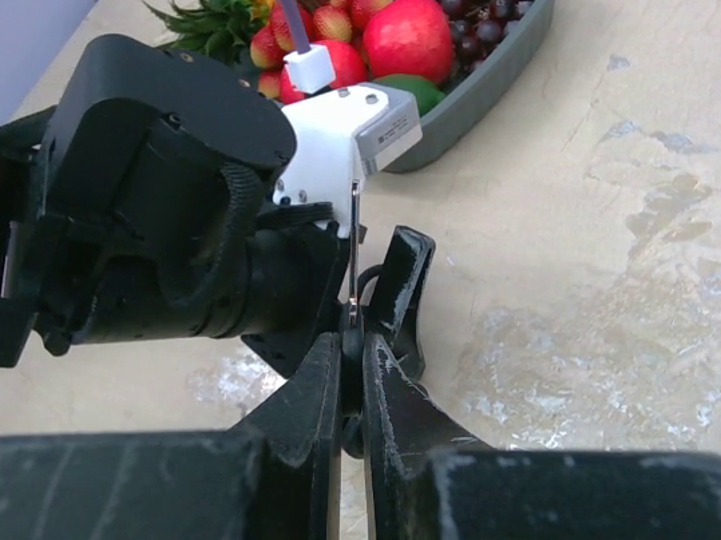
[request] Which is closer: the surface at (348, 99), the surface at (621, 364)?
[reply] The surface at (348, 99).
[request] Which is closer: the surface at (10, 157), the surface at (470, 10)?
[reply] The surface at (10, 157).
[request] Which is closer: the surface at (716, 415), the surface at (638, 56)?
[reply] The surface at (716, 415).
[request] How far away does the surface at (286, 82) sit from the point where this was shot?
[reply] About 443 millimetres.
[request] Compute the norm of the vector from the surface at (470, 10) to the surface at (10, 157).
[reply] About 379 millimetres.
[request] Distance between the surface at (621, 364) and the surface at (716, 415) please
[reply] About 53 millimetres.
